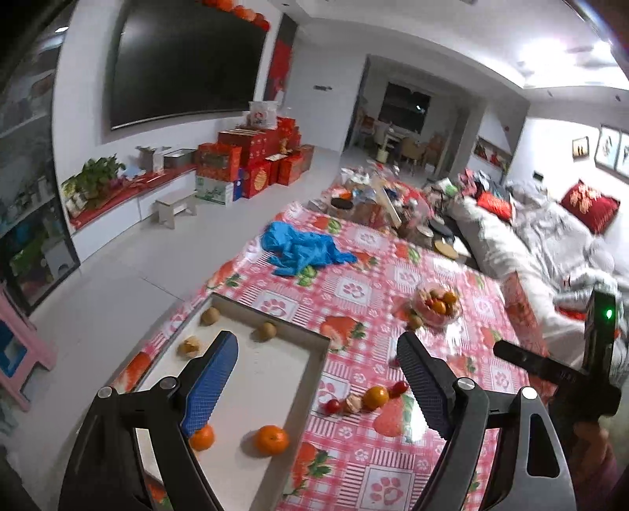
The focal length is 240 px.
1. what depth is the surface at <327, 224> at
Use centimeters.
71.1
2. Compared with the tray near <315, 356>, is the surface at <269, 457> farther from the camera? Yes or no?
no
3. what is distance between the tray near <315, 356> and the surface at <138, 292>
Use centimeters.
110.8
4. The surface at <341, 247> and the surface at <381, 165>: which is further from the camera?
surface at <381, 165>
5. Is the surface at <350, 461> nearer to the point the photo was taken from than the surface at <147, 167>? Yes or no?
yes
6. What depth does the camera see the surface at <138, 292> at? Use centimeters.
99.3
